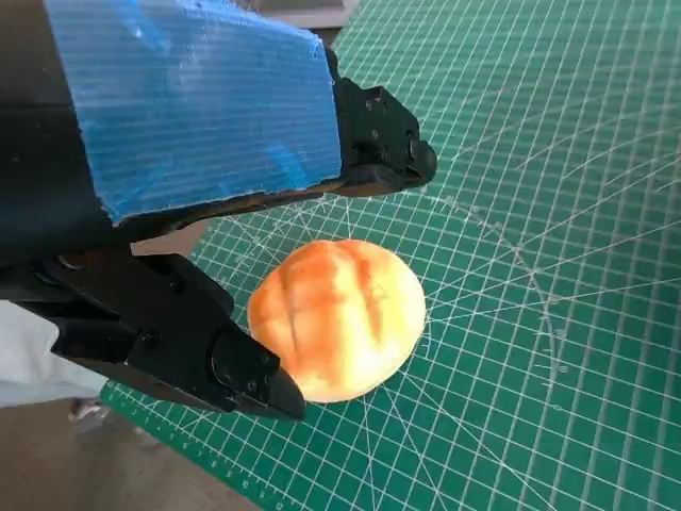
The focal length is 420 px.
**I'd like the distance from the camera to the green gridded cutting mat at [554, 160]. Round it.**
0.22 meters

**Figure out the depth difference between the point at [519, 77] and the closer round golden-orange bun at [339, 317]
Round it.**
0.10 meters

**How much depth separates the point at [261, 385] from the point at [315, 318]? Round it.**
0.06 meters

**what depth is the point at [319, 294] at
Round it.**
0.17 meters

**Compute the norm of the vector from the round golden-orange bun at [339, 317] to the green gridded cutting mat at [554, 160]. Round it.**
0.15 meters

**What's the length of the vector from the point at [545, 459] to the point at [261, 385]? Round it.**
0.12 meters

